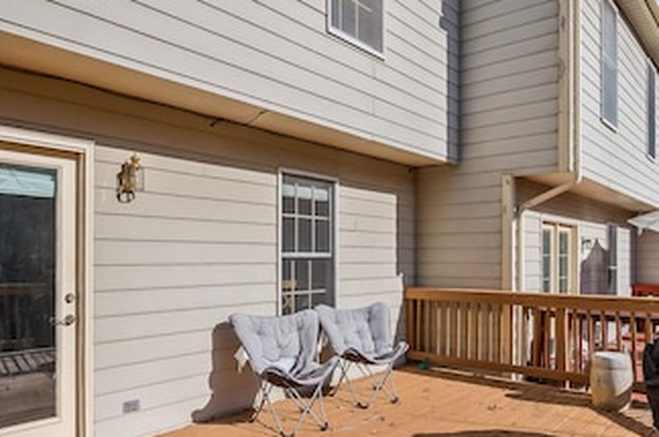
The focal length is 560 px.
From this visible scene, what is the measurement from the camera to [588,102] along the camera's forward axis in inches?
264

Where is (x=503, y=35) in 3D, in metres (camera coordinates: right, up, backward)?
(1.99, 2.07, -6.57)

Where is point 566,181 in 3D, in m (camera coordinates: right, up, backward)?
(2.70, 0.40, -6.43)

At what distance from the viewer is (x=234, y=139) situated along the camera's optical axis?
4900 millimetres

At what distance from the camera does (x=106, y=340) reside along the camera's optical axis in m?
3.82

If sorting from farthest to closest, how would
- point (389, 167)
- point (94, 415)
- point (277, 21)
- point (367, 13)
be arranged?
point (389, 167), point (367, 13), point (277, 21), point (94, 415)

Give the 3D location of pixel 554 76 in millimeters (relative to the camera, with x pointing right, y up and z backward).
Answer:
(2391, 1492, -6077)

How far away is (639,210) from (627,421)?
6838mm

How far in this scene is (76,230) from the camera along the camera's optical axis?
3.76m

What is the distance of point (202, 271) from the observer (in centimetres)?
453

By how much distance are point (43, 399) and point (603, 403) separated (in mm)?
4512

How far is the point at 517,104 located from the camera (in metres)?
6.37

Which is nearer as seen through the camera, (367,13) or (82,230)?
(82,230)

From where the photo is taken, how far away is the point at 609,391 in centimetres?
487

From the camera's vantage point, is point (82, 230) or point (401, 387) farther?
point (401, 387)

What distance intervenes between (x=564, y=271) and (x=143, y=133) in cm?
637

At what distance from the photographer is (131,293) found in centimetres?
400

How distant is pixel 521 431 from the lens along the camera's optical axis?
422 cm

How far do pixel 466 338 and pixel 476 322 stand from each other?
237 millimetres

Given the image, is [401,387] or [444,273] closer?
[401,387]

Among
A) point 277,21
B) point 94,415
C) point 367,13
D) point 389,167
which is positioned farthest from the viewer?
point 389,167

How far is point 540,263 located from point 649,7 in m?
4.32

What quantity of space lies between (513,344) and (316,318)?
96.1 inches
